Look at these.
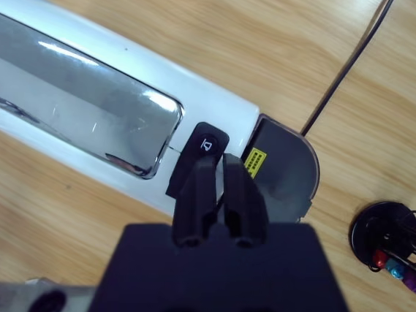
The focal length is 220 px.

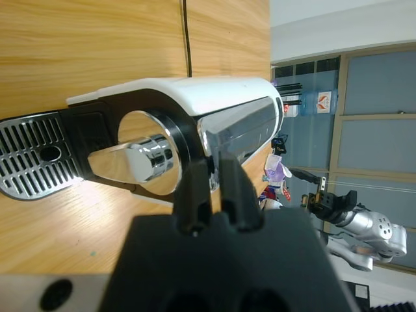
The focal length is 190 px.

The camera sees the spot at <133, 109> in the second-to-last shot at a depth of 13 cm.
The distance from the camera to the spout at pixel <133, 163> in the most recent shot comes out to 13 cm.
